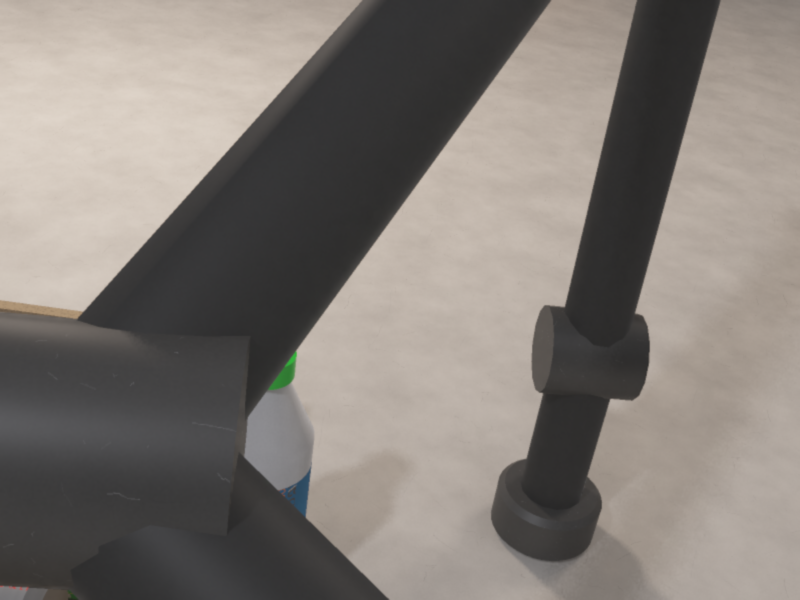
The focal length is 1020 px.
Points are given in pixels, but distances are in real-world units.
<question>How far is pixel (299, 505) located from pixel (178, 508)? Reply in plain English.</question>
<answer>The distance is about 389 millimeters.</answer>
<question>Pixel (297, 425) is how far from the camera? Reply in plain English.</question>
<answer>I'd estimate 538 millimeters.</answer>
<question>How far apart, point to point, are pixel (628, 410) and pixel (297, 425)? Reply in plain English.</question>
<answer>I get 371 millimeters.</answer>
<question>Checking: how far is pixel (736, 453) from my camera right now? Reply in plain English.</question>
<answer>It's 792 millimeters away.</answer>
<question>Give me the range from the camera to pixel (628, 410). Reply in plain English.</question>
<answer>It's roughly 822 millimeters from the lens.</answer>
